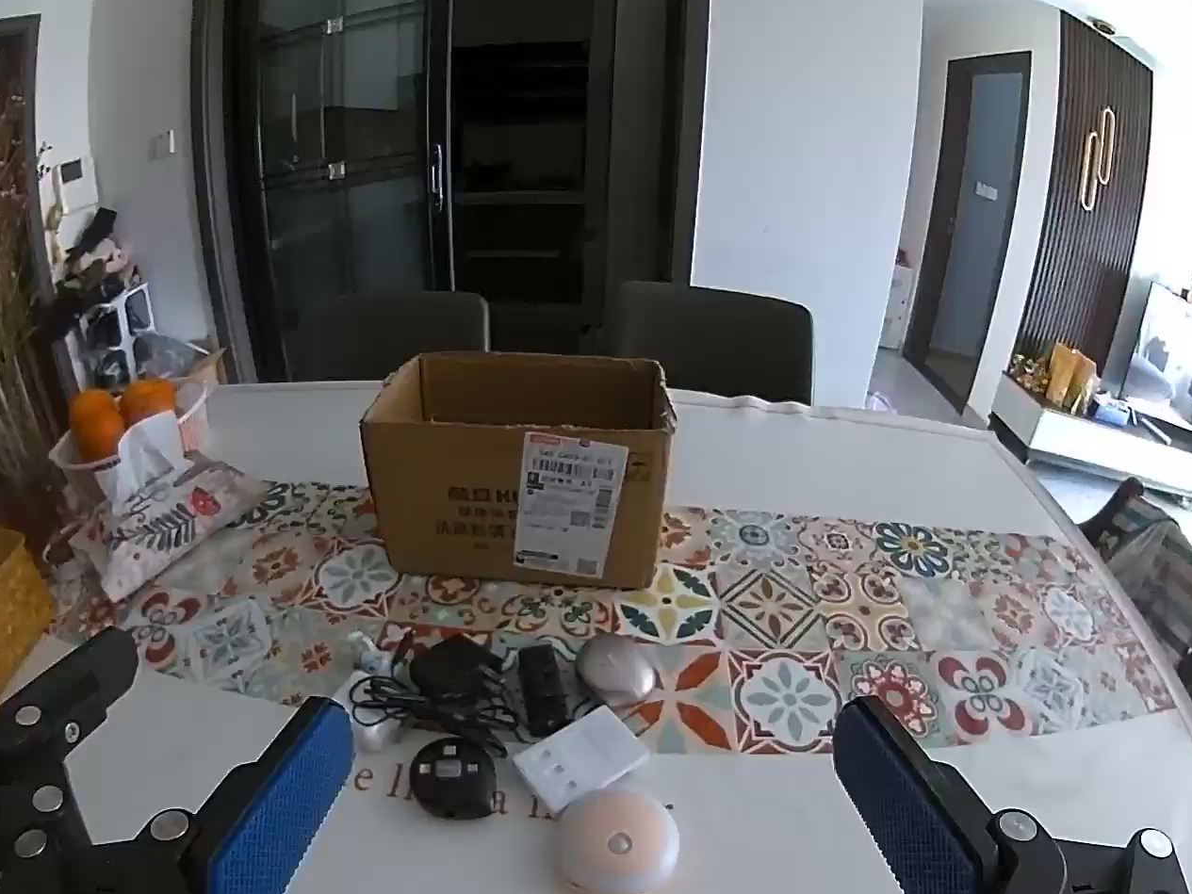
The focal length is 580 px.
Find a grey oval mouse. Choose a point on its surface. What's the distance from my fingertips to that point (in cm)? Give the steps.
Where the fingertips would meet: at (597, 694), depth ≈ 12.9 cm
Grey oval mouse: at (618, 670), depth ≈ 39.2 cm
Forward = object depth - fingertip depth = 39.2 - 12.9 = 26.3 cm
Right of the fingertips ≈ 1.7 cm
Down from the fingertips ≈ 5.7 cm
Total distance = √(forward² + right² + down²) = √(26.3² + 1.7² + 5.7²) = 27.0 cm
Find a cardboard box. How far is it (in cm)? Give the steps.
Location: (450, 428)
Opposite edges: (364, 457), (666, 476)
Size in pixels = √((666 - 364)² + (476 - 457)²) = 303 px
Real size ≈ 23.4 cm
Distance from the camera = focal length × real size / size in pixels = 580 × 23.4 / 303 = 44.8 cm
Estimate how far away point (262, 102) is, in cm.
123.6
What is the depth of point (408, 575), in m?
0.504
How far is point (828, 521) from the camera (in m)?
0.587
